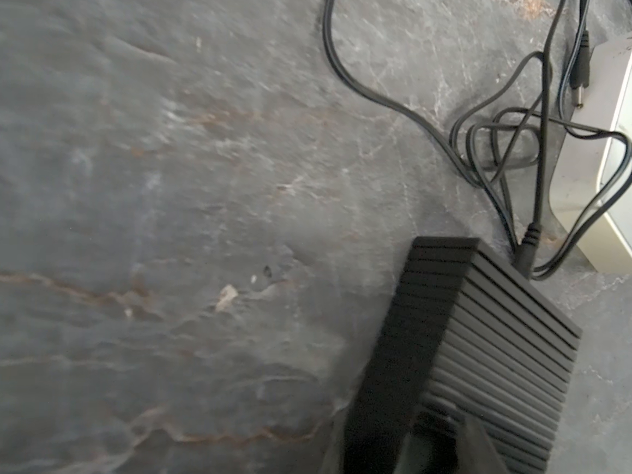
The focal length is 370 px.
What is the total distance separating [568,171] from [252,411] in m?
0.16

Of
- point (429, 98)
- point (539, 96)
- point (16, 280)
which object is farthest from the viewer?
point (539, 96)

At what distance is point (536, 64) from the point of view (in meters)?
0.15

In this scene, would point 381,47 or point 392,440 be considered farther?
point 381,47

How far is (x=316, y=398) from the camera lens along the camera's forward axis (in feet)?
0.34

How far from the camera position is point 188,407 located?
9.1cm

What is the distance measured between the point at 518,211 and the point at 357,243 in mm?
82

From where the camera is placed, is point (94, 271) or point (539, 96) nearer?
point (94, 271)

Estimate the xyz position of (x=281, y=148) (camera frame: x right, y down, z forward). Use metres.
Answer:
(-0.008, -0.022, 0.101)

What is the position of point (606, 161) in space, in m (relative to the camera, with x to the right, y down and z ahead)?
(0.126, -0.031, 0.139)

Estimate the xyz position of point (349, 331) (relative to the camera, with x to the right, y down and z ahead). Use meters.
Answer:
(0.011, 0.026, 0.109)

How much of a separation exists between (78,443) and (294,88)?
0.09 meters

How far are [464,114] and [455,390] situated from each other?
0.302 ft

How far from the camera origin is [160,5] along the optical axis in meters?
0.09

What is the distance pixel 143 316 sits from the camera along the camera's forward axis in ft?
0.29

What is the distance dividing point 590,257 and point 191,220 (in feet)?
0.60

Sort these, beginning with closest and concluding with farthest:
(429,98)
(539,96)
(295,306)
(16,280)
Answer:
(16,280)
(295,306)
(429,98)
(539,96)

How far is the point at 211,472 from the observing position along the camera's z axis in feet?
0.30

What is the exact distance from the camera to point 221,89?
0.10m

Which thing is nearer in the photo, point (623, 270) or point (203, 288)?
point (203, 288)

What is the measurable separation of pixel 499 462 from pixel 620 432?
188 millimetres

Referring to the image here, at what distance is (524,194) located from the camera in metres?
0.15

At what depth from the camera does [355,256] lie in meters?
0.11
